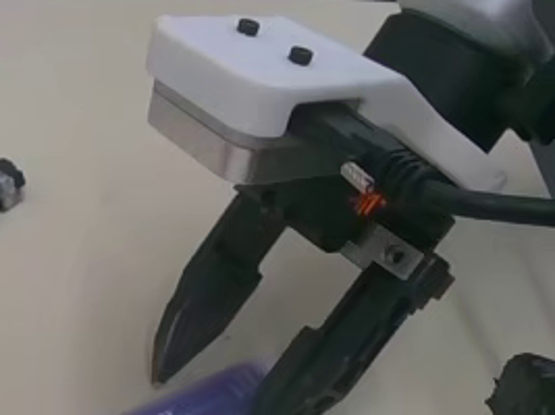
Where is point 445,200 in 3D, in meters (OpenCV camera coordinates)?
(0.034, -0.001, 0.179)

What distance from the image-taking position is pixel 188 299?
0.264m

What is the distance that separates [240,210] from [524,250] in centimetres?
14.6

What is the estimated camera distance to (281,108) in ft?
0.573

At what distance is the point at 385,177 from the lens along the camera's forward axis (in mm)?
184

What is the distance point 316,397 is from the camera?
0.235 m

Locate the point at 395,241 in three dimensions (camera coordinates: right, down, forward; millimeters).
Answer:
(31, 10, 230)

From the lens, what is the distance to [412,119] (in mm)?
198

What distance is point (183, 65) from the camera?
0.605 feet

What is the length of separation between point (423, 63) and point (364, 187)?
6.0 centimetres

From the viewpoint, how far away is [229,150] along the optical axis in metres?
0.183

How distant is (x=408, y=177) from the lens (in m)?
0.183

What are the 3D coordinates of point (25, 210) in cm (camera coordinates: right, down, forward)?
(-10.6, 0.1, 33.9)

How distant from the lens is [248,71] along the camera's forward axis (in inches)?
6.93

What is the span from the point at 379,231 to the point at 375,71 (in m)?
0.053

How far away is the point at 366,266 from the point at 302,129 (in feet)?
0.222
